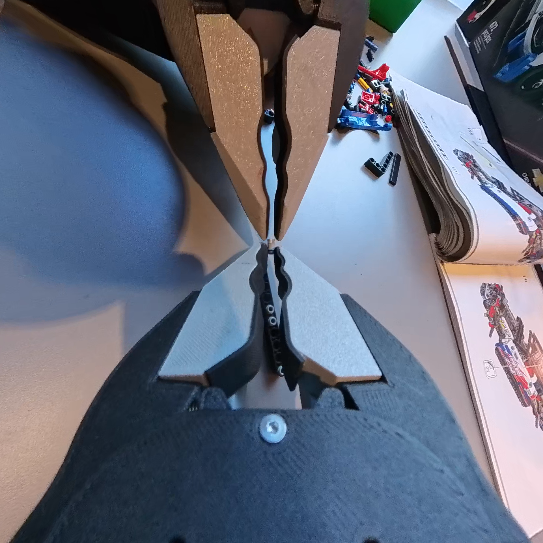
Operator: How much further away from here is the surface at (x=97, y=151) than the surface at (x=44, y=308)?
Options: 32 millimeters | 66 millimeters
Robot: 32 millimeters
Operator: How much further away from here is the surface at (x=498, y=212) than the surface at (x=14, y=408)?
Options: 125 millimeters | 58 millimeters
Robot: 125 millimeters
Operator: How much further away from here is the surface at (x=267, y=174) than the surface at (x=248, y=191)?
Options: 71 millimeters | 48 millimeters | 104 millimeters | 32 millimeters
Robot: 71 millimeters
